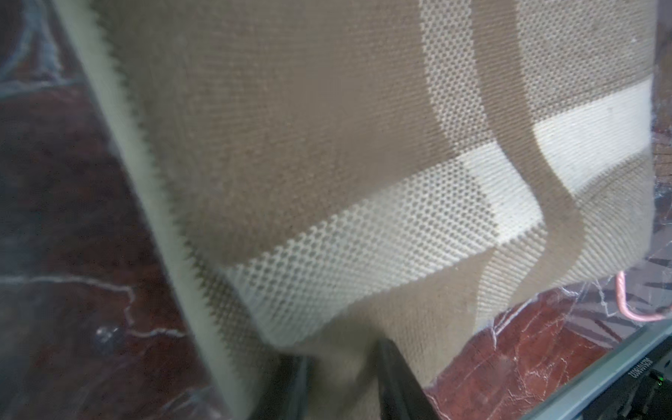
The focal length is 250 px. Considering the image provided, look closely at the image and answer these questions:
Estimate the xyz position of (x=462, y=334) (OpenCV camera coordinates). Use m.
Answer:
(0.051, 0.047, 0.100)

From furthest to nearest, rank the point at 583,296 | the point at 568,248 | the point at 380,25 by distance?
the point at 583,296 → the point at 568,248 → the point at 380,25

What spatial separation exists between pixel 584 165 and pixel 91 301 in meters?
0.178

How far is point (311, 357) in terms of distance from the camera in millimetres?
77

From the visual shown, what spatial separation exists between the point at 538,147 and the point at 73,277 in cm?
15.6

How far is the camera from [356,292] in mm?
74

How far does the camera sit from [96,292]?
75mm

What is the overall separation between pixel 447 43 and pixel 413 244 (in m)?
0.058

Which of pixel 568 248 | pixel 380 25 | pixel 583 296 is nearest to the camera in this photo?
pixel 380 25

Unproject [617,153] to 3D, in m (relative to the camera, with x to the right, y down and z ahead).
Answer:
(0.121, -0.023, 0.105)

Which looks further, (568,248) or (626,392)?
(626,392)

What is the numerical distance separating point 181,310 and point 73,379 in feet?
0.105

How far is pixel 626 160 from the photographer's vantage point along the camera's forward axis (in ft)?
0.352

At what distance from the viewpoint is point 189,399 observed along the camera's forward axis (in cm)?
9.1

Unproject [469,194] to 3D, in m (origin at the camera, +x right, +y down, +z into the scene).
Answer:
(0.043, -0.005, 0.079)

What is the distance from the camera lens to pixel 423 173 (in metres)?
0.076

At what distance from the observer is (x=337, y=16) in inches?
2.47

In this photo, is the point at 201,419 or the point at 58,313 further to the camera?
the point at 201,419

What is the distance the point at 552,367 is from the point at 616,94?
0.648 feet

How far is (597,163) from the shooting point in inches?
3.99

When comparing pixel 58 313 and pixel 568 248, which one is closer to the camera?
pixel 58 313

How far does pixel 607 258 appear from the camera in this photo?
0.340ft

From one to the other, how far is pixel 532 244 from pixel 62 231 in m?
0.144
